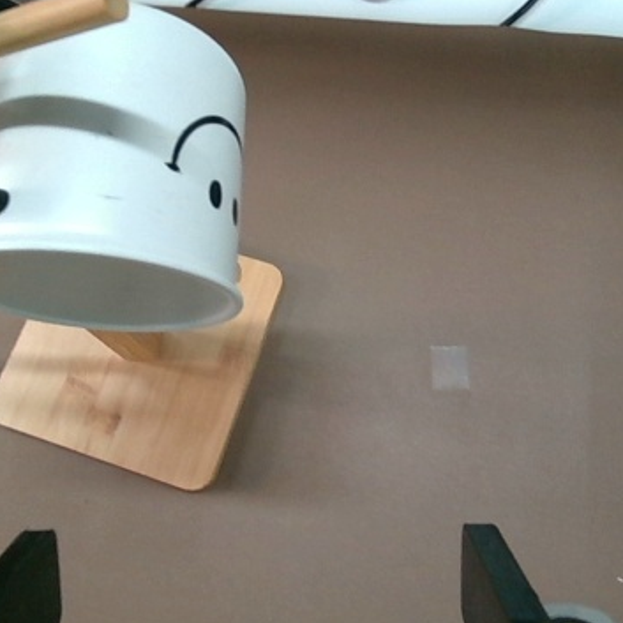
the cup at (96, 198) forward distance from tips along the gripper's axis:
3cm.
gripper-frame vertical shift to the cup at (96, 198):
Up 8cm.
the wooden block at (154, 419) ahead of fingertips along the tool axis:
28cm.
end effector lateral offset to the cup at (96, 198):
Left 5cm.
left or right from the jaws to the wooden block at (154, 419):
Left.
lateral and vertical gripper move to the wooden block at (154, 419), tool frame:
Left 9cm, down 5cm.
